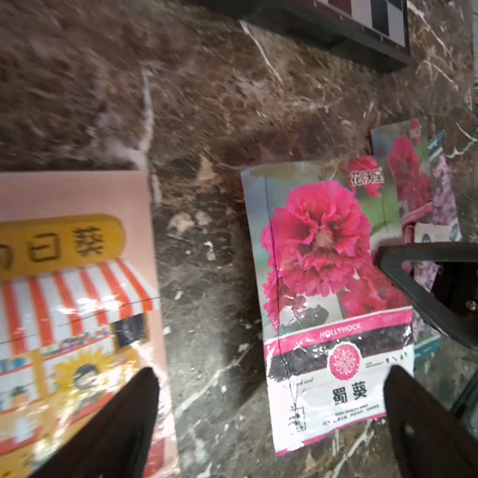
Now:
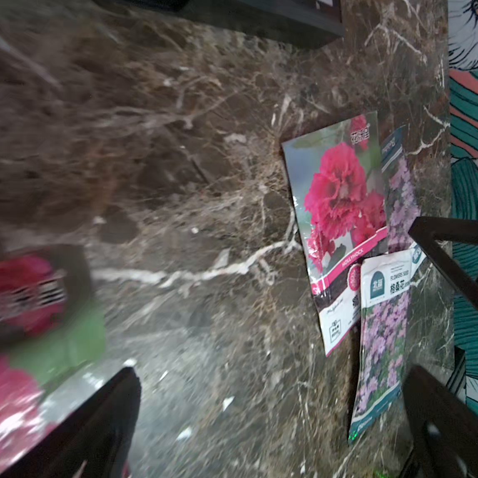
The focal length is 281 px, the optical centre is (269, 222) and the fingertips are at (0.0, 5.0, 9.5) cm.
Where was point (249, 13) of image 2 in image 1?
[359, 51]
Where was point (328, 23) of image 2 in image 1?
[403, 58]
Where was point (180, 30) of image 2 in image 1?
[325, 58]
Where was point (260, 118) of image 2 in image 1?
[358, 112]
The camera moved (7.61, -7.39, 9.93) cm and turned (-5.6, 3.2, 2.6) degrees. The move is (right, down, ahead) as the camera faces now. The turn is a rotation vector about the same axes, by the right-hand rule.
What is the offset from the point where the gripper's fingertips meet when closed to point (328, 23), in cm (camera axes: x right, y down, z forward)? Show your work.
In image 1: (403, 58)
Lens distortion: small
Without the rotation = (403, 58) rotated by (5.6, -3.2, -2.6) degrees = (384, 18)
Parallax in x = 384 - 328 = 56 px
Pixels from centre = 384 - 269 = 115 px
Depth = (focal length * move right - pixels from centre * move ahead) / parallax = (281 * 7.61 - 115 * 9.93) / 56 = (2138.41 - 1141.95) / 56 = 996.46 / 56 = 17.8 cm
Right of the camera ~ 3.8 cm
Down from the camera ~ -11.8 cm
From the fingertips = (right, down, depth) - fingertips = (3.8, -11.8, 17.8) - (0.0, 5.0, 9.5) = (3.8, -16.8, 8.3) cm
Between the fingers? no
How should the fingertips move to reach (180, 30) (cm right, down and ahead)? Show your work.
In image 1: (325, 58)
Lens distortion: small
Without the rotation = (325, 58) rotated by (5.6, -3.2, -2.6) degrees = (303, 18)
Parallax in x = 303 - 180 = 123 px
Pixels from centre = 303 - 269 = 34 px
Depth = (focal length * move right - pixels from centre * move ahead) / parallax = (281 * 7.61 - 34 * 9.93) / 123 = (2138.41 - 337.62) / 123 = 1800.79 / 123 = 14.6 cm
Right of the camera ~ -4.6 cm
Down from the camera ~ -9.3 cm
From the fingertips = (right, down, depth) - fingertips = (-4.6, -9.3, 14.6) - (0.0, 5.0, 9.5) = (-4.6, -14.3, 5.1) cm
Between the fingers? no
